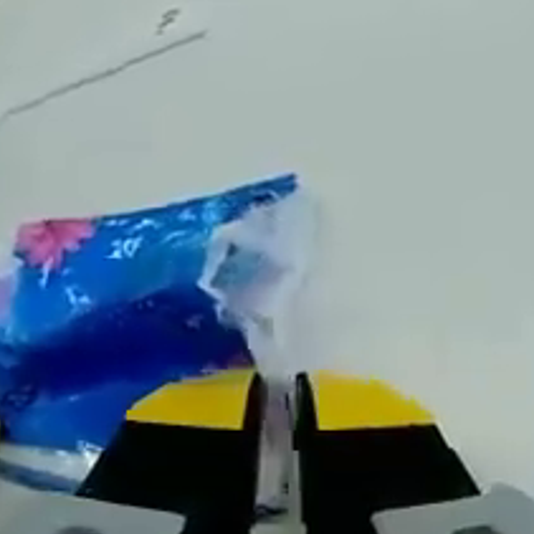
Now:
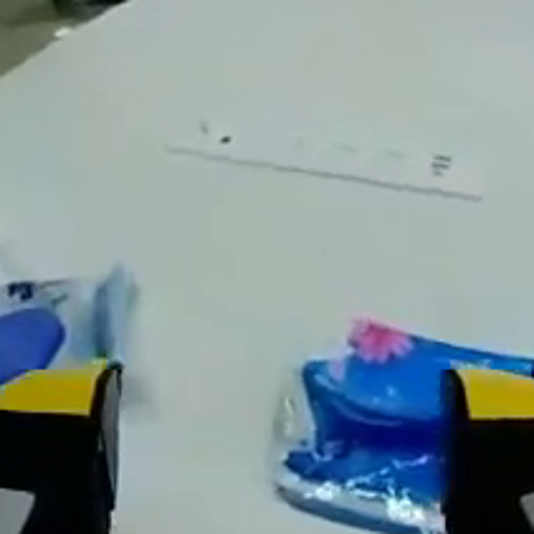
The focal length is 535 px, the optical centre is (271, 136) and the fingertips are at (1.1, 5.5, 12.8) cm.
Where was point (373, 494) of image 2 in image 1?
[66, 452]
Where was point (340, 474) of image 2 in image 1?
[28, 431]
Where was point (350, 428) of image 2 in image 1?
[30, 368]
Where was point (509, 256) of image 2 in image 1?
[226, 79]
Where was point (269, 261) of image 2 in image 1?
[3, 203]
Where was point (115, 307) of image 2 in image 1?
out of view
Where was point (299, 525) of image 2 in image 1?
[9, 498]
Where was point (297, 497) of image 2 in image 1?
out of view
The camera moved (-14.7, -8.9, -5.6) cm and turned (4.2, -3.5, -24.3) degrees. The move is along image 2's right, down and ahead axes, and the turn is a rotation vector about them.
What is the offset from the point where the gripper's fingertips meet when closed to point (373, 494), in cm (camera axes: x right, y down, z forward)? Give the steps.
In image 1: (66, 452)
Lens distortion: too large to triangulate
Depth ≈ 19.6 cm
Right of the camera ≈ 4.5 cm
Down from the camera ≈ 16.0 cm
Offset = (right, down, depth) − fingertips = (4.5, 16.0, 19.6) − (1.1, 5.5, 12.8) = (3.4, 10.5, 6.8) cm
Between the fingers? no
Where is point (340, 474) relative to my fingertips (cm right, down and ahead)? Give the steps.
In image 1: (28, 431)
Lens distortion: too large to triangulate
Depth ≈ 20.7 cm
Right of the camera ≈ 3.1 cm
Down from the camera ≈ 15.4 cm
Offset = (right, down, depth) − fingertips = (3.1, 15.4, 20.7) − (1.1, 5.5, 12.8) = (2.0, 9.9, 7.9) cm
Between the fingers? no
